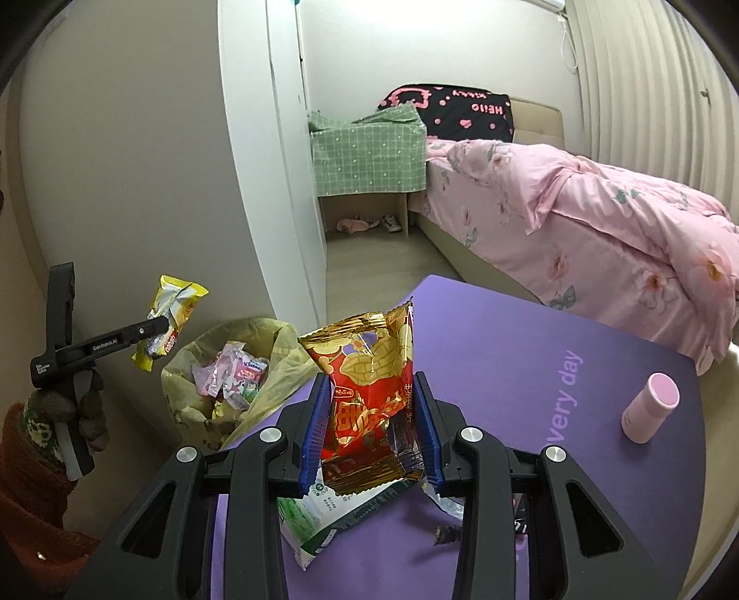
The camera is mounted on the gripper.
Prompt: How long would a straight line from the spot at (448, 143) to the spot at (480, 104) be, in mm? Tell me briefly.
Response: The estimated distance from the spot at (480, 104) to the spot at (448, 143) is 598 millimeters.

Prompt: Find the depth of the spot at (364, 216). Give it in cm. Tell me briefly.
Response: The range from the camera to the spot at (364, 216) is 211.4 centimeters.

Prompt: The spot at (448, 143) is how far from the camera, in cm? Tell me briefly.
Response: Relative to the camera, the spot at (448, 143) sits at a depth of 153.5 centimeters.

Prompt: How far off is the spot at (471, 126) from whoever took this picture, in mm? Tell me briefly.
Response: Looking through the camera, the spot at (471, 126) is about 1678 millimeters away.

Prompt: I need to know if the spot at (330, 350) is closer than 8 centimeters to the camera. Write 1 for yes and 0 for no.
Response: 0

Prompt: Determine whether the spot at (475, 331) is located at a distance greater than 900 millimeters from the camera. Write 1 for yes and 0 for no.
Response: 0

